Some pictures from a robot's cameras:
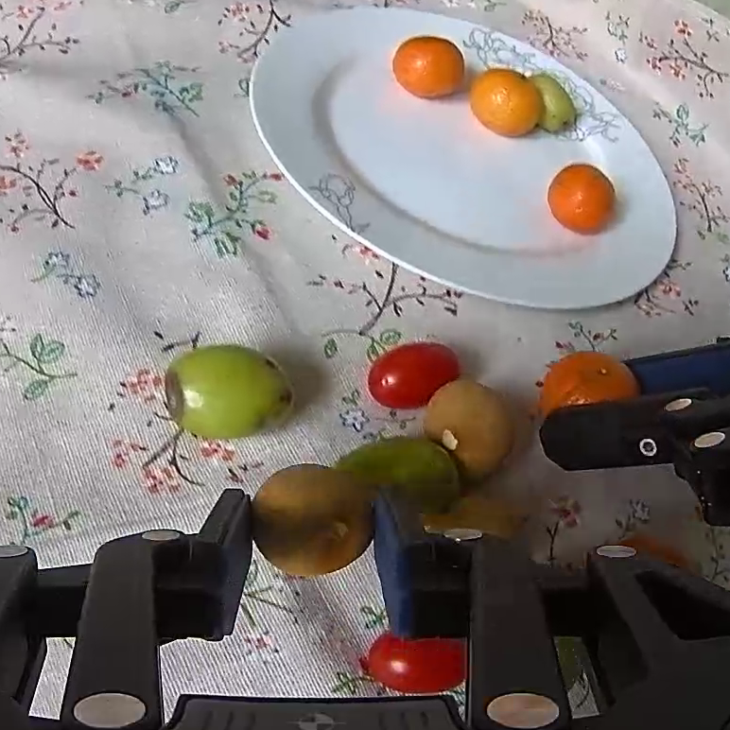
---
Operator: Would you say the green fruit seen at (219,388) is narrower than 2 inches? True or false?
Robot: True.
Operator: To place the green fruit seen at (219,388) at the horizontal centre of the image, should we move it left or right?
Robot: Right.
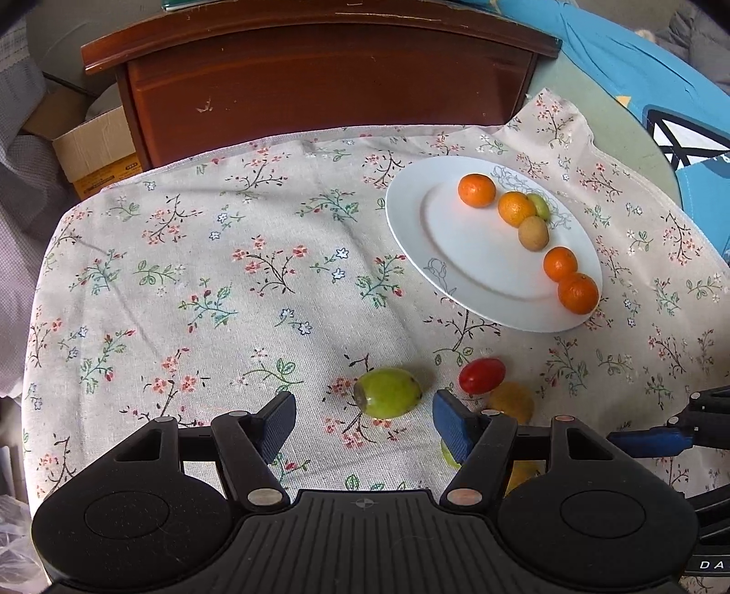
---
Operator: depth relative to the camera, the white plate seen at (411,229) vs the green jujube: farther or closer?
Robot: Farther.
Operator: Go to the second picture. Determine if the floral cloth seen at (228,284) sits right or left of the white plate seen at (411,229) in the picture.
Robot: Left.
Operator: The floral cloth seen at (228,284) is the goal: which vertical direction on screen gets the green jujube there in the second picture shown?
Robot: Up.
